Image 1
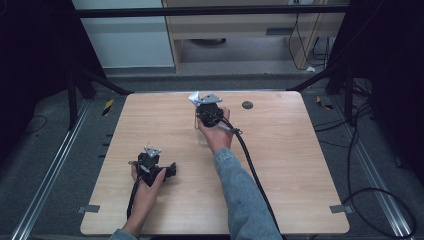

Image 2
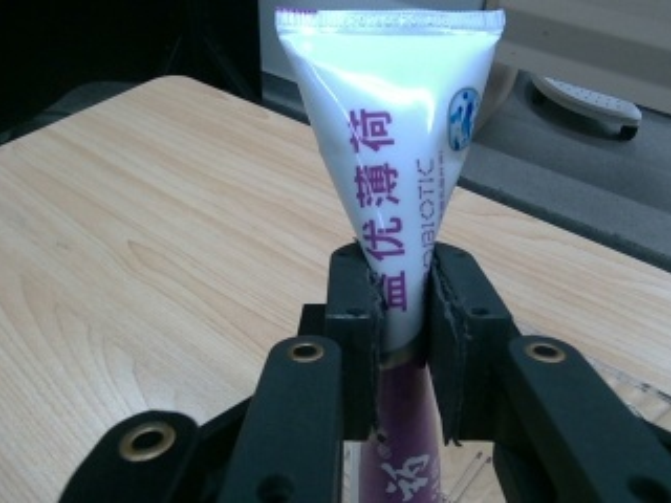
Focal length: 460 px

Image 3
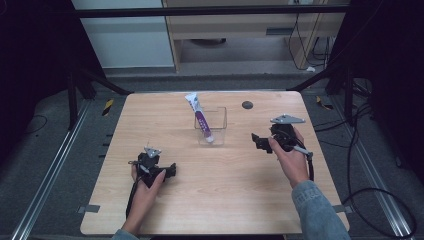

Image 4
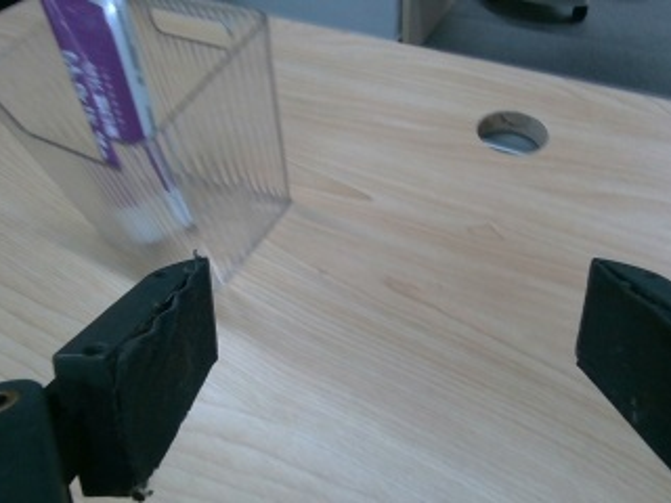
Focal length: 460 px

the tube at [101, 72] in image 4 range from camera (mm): 230
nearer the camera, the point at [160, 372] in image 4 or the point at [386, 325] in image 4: point at [160, 372] in image 4
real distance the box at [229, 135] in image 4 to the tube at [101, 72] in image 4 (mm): 79
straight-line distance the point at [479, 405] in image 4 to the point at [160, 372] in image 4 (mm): 170
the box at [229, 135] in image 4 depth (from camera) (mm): 210
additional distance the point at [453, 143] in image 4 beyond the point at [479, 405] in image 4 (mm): 111
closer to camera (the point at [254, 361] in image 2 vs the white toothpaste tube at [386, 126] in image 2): white toothpaste tube at [386, 126] in image 2
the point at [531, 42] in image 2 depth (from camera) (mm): 1106
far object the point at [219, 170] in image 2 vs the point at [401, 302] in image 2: point at [219, 170] in image 2
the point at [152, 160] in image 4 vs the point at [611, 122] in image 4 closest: point at [152, 160] in image 4
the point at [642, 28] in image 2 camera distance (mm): 963
